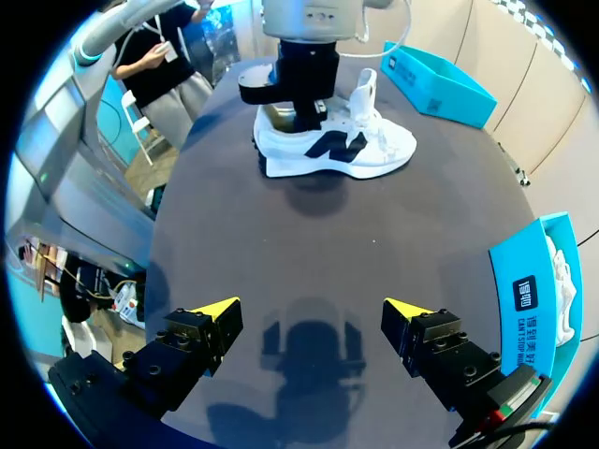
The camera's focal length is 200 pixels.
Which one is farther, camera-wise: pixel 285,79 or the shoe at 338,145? shoe at 338,145
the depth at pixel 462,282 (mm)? 249
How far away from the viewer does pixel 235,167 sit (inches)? 13.6
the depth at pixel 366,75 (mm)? 204
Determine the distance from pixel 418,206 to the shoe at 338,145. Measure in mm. 171
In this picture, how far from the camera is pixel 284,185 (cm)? 32.4
